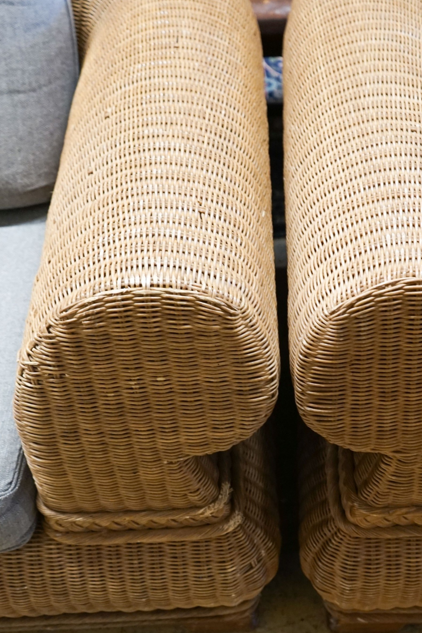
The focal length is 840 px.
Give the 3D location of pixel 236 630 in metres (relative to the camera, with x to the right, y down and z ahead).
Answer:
(0.03, 0.43, 1.13)

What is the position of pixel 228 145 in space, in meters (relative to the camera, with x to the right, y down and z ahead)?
(0.02, -0.18, 0.90)

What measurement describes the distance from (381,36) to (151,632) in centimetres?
83

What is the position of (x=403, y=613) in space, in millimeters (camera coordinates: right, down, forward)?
(248, 383, 1050)

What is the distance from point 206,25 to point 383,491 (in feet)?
1.92

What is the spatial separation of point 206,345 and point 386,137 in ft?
0.99

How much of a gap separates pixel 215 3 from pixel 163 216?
1.35 feet

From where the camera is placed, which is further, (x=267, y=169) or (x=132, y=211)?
(x=267, y=169)

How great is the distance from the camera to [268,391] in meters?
0.79

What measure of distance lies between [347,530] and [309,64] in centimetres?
55

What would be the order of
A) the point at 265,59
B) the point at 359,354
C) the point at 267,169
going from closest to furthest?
the point at 359,354
the point at 267,169
the point at 265,59

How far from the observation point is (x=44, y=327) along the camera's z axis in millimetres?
756

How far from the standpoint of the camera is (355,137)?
879 mm

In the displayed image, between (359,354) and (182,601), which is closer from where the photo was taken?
(359,354)

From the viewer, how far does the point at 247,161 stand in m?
0.91

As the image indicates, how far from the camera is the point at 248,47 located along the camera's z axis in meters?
1.07

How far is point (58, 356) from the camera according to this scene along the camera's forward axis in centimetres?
76

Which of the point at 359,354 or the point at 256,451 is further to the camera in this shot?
the point at 256,451

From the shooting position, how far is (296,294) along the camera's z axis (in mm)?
822

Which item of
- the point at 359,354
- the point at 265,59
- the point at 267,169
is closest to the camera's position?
the point at 359,354

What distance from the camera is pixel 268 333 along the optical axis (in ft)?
2.57

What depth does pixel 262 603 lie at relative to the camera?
1171 mm

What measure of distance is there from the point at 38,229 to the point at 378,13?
519 millimetres
